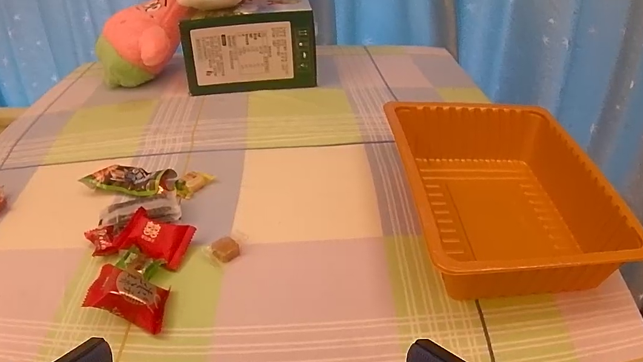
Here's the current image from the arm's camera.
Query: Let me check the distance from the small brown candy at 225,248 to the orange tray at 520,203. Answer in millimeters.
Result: Roughly 315 millimeters in a straight line.
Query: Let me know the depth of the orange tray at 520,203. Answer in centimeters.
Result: Roughly 42.9 centimeters from the viewpoint.
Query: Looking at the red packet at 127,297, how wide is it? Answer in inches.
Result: Roughly 1.5 inches.
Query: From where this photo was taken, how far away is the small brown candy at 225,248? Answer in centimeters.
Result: Close to 40.9 centimeters.
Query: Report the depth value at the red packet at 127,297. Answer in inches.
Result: Estimated at 13.5 inches.
